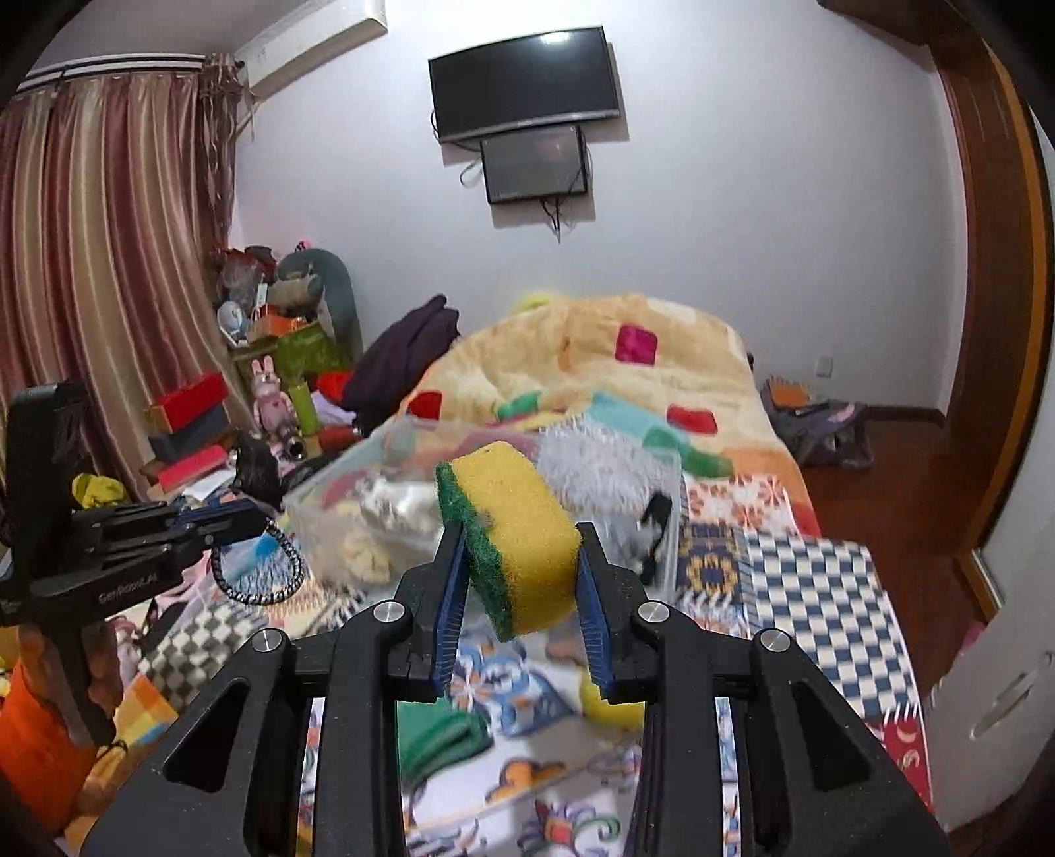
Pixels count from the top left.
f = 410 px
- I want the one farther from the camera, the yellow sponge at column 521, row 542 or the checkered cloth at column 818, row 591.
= checkered cloth
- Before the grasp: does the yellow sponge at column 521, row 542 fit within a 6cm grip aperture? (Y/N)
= Y
